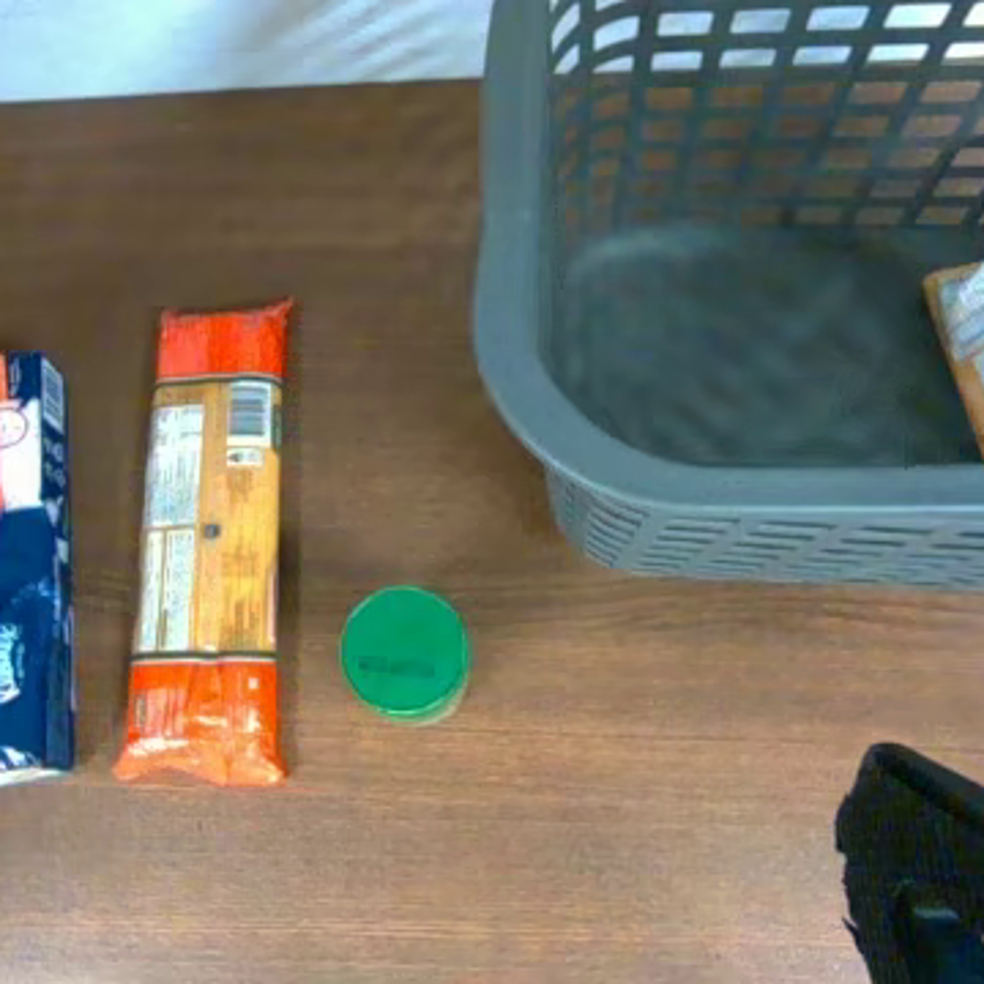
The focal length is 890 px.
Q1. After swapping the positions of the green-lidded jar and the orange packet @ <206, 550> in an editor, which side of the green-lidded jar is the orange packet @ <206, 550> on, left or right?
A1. Right.

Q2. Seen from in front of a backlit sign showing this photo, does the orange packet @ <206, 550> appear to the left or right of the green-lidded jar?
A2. Left.

